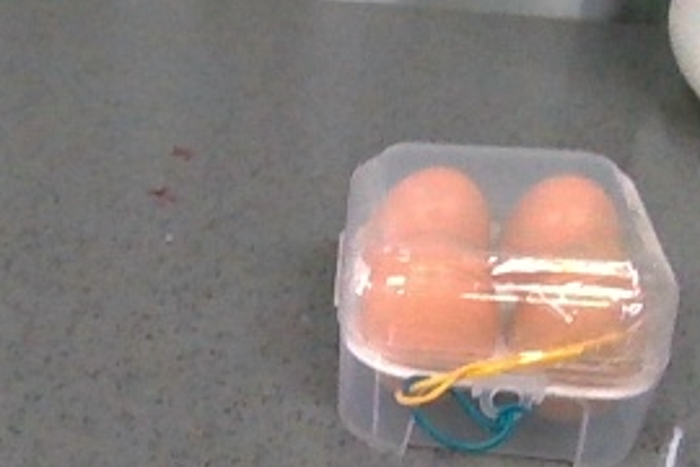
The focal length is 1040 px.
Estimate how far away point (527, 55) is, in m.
0.674
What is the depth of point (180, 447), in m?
0.323
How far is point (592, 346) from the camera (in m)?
0.299
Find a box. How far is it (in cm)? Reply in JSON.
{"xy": [506, 284], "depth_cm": 30.7}
